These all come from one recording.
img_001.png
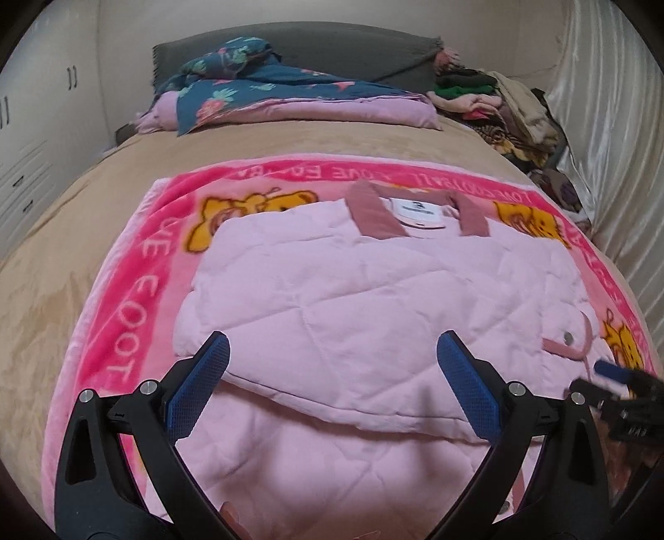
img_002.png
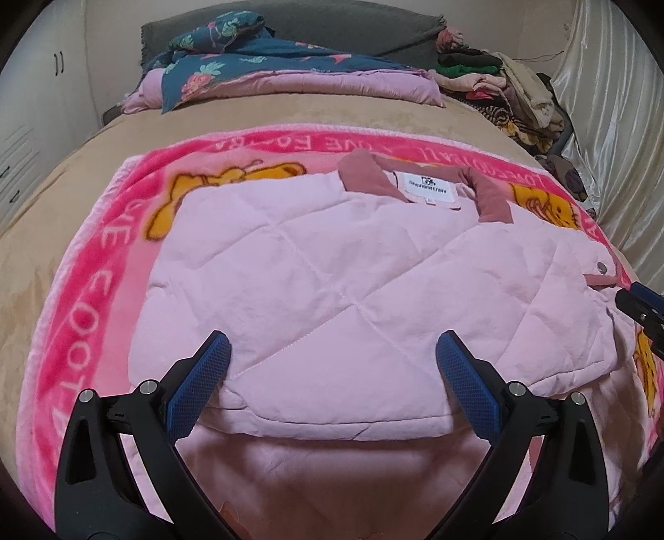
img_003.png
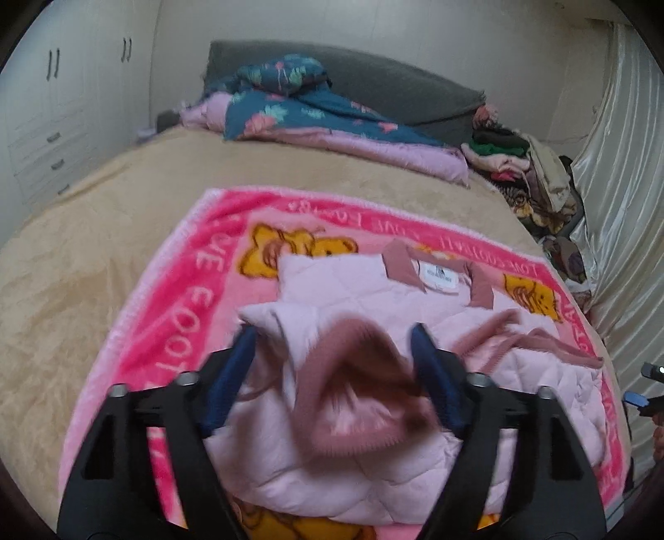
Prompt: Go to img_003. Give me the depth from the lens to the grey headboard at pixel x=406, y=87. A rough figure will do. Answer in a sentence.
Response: Relative to the camera, the grey headboard at pixel x=406, y=87 sits at a depth of 1476 mm.

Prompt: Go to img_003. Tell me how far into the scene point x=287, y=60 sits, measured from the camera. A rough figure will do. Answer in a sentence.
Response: Point x=287, y=60 sits 1095 mm from the camera.

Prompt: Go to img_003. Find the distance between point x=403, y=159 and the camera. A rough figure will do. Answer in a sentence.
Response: The camera is separated from point x=403, y=159 by 1064 mm.

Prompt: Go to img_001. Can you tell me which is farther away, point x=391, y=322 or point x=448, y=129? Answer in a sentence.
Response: Seen from the camera, of point x=391, y=322 and point x=448, y=129 the further one is point x=448, y=129.

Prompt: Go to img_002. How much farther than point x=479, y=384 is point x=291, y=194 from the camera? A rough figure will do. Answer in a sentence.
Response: The depth gap between point x=479, y=384 and the farther point x=291, y=194 is 119 mm.

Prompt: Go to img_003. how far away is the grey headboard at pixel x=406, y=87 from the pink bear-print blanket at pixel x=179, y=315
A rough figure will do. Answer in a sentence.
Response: Between the pink bear-print blanket at pixel x=179, y=315 and the grey headboard at pixel x=406, y=87, the distance is 1943 mm.

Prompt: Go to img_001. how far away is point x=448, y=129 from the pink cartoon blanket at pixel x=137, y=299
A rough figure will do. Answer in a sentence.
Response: The pink cartoon blanket at pixel x=137, y=299 and point x=448, y=129 sit about 1371 mm from each other.

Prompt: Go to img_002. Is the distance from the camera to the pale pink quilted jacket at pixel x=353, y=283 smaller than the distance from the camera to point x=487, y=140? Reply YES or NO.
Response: YES

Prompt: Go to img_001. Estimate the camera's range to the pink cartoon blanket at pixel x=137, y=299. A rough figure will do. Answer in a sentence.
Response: Along the camera's viewing axis, the pink cartoon blanket at pixel x=137, y=299 is 250 mm out.

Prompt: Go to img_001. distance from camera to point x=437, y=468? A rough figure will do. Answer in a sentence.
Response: The estimated depth of point x=437, y=468 from the camera is 133 mm.

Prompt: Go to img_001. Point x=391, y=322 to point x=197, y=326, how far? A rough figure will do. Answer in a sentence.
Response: The distance from point x=391, y=322 to point x=197, y=326 is 150 mm.

